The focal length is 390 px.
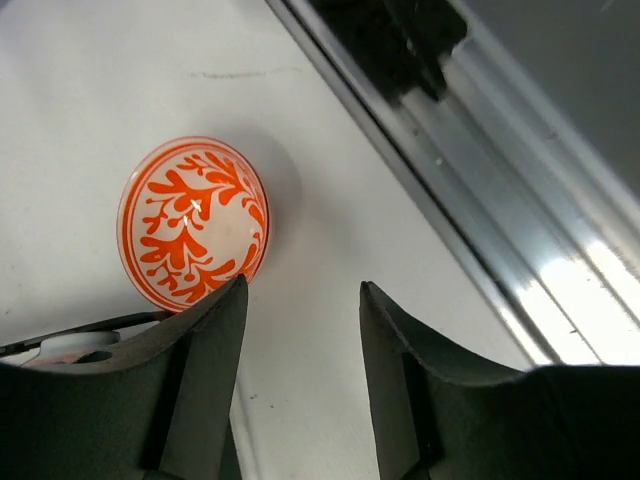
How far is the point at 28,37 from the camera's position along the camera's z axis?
38.3 centimetres

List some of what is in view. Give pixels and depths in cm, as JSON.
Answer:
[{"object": "metal rail", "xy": [480, 200], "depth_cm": 25.1}]

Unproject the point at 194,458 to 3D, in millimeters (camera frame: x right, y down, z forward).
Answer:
(-29, 50, 90)

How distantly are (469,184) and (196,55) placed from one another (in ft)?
0.794

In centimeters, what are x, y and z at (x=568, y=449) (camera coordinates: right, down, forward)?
(2.0, 1.7, 3.1)

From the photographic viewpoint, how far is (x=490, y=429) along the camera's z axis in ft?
0.146

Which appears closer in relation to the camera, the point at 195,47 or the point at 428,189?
the point at 428,189

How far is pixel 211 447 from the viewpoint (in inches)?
4.05

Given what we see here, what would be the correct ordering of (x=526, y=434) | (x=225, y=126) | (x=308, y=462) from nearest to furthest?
(x=526, y=434) → (x=308, y=462) → (x=225, y=126)

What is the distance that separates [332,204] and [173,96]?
169 millimetres

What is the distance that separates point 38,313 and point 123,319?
148 mm

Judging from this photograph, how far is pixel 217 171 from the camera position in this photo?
0.280 meters

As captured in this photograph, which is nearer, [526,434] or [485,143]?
[526,434]

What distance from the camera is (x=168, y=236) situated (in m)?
0.292

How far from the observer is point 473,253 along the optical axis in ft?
0.830

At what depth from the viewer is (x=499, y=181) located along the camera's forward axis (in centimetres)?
24.9

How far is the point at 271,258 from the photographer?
11.61 inches

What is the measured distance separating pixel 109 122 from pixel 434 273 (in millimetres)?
307
